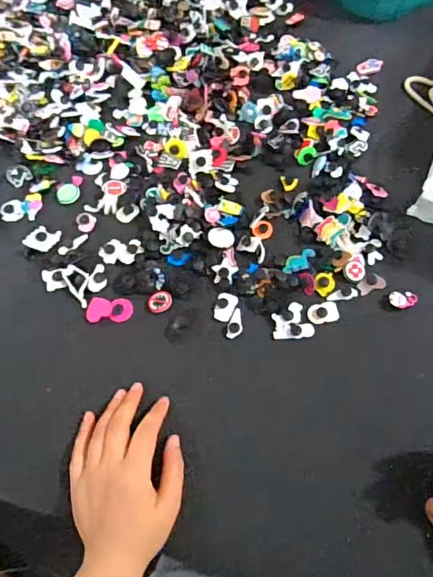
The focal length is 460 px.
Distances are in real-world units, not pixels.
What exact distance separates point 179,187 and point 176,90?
0.136 m

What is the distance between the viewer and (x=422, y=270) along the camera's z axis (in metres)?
0.468

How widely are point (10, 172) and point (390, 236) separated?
17.77 inches

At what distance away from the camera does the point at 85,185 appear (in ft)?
1.851

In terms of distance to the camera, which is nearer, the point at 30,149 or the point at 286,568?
the point at 286,568

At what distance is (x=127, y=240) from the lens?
526 millimetres

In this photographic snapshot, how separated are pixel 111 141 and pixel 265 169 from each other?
192mm

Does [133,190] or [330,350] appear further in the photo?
[133,190]

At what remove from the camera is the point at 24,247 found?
0.536m

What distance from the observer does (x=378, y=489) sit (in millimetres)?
409

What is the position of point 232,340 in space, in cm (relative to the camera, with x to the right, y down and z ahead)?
(1.9, 5.4, 47.0)

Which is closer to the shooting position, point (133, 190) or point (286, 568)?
point (286, 568)

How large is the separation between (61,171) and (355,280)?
37.2 centimetres

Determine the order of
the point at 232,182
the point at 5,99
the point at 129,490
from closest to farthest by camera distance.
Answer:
the point at 129,490 → the point at 232,182 → the point at 5,99

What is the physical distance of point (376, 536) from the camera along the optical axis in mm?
399

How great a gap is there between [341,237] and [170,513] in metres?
0.317

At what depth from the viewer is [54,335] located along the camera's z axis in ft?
1.640

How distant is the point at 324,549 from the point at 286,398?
13.8 centimetres

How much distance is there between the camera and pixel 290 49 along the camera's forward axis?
0.606 meters

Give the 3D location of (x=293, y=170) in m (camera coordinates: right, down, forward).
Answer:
(0.094, -0.142, 0.537)

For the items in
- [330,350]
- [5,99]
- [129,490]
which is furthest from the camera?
[5,99]

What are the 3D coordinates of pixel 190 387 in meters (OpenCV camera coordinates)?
(-0.023, 0.099, 0.464)

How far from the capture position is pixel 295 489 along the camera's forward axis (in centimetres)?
43.5
